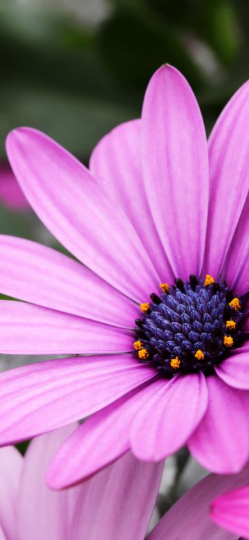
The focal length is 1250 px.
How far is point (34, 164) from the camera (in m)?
0.14
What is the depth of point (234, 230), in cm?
13.1
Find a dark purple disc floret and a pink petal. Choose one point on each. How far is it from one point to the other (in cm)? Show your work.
Dark purple disc floret: pixel (189, 325), depth ≈ 13.6 cm
Pink petal: pixel (175, 167), depth ≈ 13.5 cm
Gap in the image plane ≈ 1.7 cm
Depth gap = 13.6 - 13.5 = 0.1 cm
Total distance = √(gap in the image plane² + depth gap²) = √(1.7² + 0.1²) = 1.7 cm
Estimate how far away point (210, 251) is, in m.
0.14
